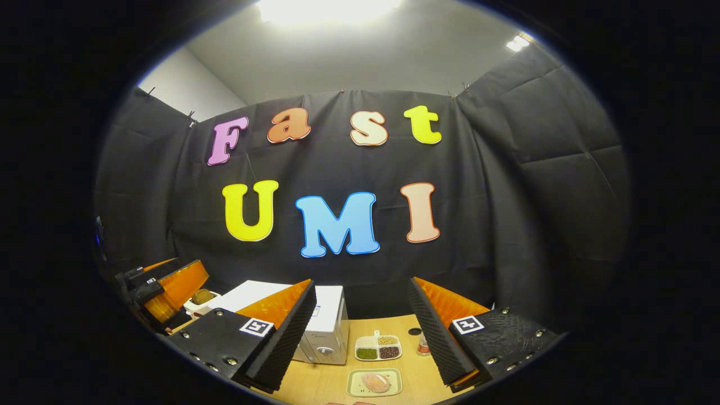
Estimate how far from the lens the spot at pixel column 353, row 341 is.
[A] 24 cm
[B] 48 cm
[B]
Estimate how far from the lens the spot at pixel column 322, row 232 is.
[A] 37 cm
[B] 18 cm
[C] 76 cm
[C]
Estimate how far from the lens the spot at pixel column 432, row 147 is.
[A] 175 cm
[B] 39 cm
[C] 83 cm
[C]
Estimate how far from the lens the spot at pixel column 315, row 156 is.
[A] 300 cm
[B] 153 cm
[C] 40 cm
[D] 78 cm
[D]
Estimate how far from the lens the spot at pixel column 356, row 266 is.
[A] 22 cm
[B] 33 cm
[C] 75 cm
[D] 50 cm
[C]
Estimate how far from the lens the spot at pixel column 376, row 103 is.
[A] 85 cm
[B] 39 cm
[A]
Camera-to-spot at pixel column 511, row 245 range?
[A] 418 cm
[B] 51 cm
[C] 208 cm
[D] 103 cm
[B]
Based on this photo, what's the distance between the spot at pixel column 432, row 147 and the spot at pixel column 356, row 266?
[A] 75 cm
[B] 48 cm
[A]
